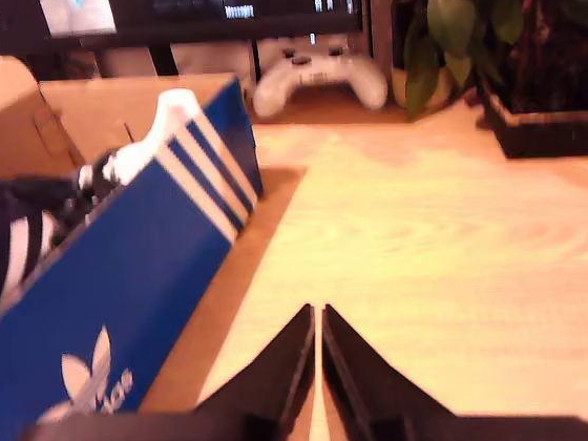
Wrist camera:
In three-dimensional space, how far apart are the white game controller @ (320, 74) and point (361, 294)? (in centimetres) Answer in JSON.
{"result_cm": 33.2}
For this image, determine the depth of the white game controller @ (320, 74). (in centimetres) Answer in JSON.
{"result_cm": 56.3}
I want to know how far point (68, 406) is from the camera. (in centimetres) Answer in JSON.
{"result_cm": 22.0}
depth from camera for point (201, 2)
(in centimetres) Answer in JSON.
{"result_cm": 44.7}
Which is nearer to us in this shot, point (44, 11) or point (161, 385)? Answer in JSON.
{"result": "point (161, 385)"}
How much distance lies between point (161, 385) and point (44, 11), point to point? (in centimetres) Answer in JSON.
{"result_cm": 42.2}
